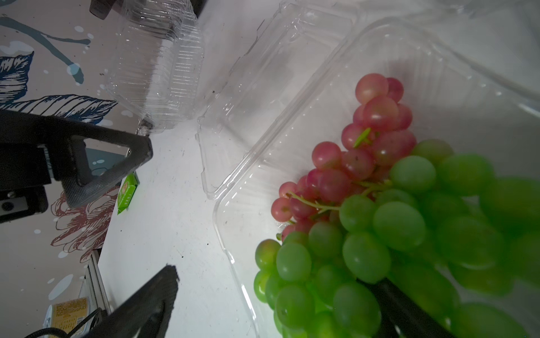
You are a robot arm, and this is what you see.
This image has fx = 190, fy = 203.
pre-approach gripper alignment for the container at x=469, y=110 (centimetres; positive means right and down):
[12, -6]
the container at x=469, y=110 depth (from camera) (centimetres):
12
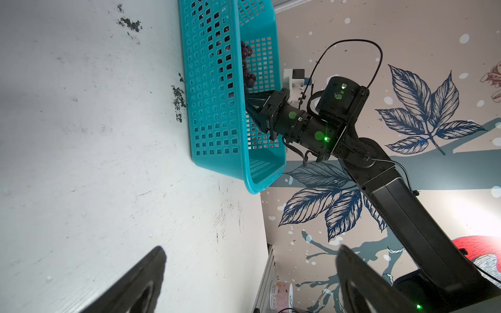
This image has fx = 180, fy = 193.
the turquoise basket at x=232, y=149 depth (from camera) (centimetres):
22
